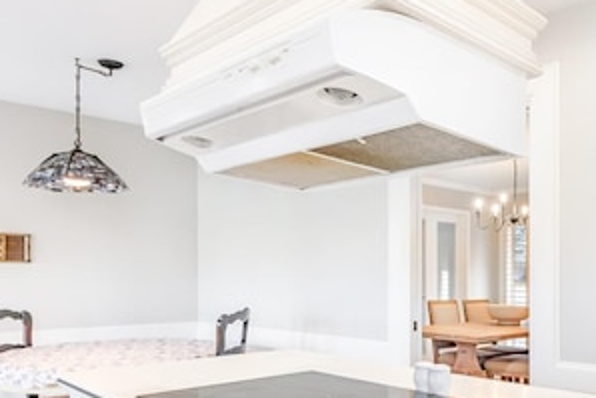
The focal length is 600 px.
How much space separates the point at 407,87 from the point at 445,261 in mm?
6643

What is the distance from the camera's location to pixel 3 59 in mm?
3730

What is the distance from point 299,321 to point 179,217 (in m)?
1.55

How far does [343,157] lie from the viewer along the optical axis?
1595 millimetres

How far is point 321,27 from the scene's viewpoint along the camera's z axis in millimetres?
1069

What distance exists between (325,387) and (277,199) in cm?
275

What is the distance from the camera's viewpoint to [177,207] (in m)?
5.21

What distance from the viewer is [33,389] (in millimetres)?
3085

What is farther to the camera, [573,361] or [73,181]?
[73,181]

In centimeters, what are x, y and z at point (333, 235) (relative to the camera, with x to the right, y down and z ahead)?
(25, 25, 402)

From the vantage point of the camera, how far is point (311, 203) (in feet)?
13.9

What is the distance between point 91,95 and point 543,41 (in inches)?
116

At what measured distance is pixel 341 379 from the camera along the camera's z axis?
1924 mm

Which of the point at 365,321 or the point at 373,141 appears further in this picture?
the point at 365,321

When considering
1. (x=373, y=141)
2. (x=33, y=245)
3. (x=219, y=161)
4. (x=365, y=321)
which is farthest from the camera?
(x=33, y=245)

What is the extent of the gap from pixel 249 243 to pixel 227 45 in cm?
334

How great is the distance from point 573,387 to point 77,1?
2715 mm

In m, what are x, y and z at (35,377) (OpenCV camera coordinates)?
(-1.24, 0.87, 3.09)

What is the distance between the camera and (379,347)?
11.8 ft

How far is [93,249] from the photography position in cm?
479

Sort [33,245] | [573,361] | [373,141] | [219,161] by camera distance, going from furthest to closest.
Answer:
[33,245]
[573,361]
[219,161]
[373,141]

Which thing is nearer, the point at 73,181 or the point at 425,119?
the point at 425,119

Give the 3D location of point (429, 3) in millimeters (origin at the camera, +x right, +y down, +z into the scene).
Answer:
(249, -360, 1141)
